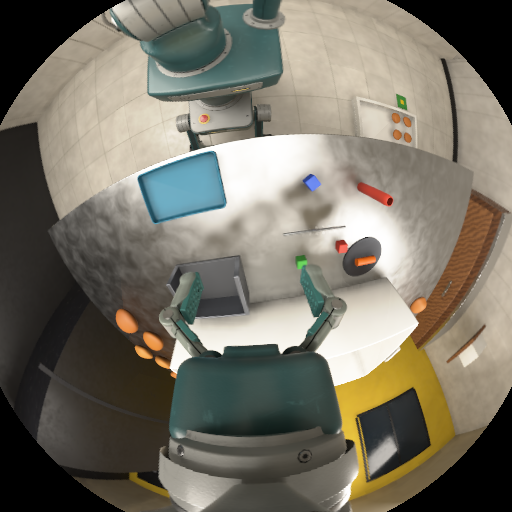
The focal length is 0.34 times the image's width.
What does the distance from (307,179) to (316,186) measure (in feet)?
0.074

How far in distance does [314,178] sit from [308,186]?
20 millimetres

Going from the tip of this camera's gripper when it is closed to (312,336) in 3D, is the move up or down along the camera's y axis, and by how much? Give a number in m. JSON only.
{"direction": "down", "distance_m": 0.023}

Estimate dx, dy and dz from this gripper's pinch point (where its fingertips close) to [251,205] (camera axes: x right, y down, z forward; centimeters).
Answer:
(-0.6, -12.1, 23.7)

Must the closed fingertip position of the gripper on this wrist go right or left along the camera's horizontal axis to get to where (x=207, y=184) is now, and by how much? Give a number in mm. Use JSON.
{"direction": "left", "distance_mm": 95}

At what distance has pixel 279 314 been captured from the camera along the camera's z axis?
47.3 centimetres

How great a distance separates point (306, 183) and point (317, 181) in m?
0.023

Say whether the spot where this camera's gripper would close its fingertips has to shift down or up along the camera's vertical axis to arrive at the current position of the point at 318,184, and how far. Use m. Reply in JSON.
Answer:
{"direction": "up", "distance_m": 0.155}

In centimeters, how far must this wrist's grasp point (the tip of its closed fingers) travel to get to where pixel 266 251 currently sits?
30.7

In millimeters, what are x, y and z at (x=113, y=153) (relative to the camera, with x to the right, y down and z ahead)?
(-1114, -801, 856)

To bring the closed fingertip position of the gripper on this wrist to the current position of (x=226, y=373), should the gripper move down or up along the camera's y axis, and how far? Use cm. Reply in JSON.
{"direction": "down", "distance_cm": 2.5}

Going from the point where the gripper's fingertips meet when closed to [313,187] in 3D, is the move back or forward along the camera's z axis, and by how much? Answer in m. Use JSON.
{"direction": "forward", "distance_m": 0.192}

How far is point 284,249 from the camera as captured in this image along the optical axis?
0.422 m

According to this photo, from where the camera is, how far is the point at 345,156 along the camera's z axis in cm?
29.3

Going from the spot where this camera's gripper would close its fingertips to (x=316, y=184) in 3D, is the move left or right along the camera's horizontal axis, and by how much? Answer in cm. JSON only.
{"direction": "right", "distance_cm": 12.3}

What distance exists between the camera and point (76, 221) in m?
0.327

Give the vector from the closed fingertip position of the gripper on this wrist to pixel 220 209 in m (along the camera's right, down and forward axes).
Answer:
(-0.073, -0.114, 0.238)

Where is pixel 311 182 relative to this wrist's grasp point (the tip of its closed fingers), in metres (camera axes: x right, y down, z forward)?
(0.112, -0.157, 0.186)

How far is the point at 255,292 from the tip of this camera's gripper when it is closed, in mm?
396

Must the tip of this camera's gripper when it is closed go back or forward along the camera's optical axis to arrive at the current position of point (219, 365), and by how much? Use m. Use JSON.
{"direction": "back", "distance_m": 0.069}
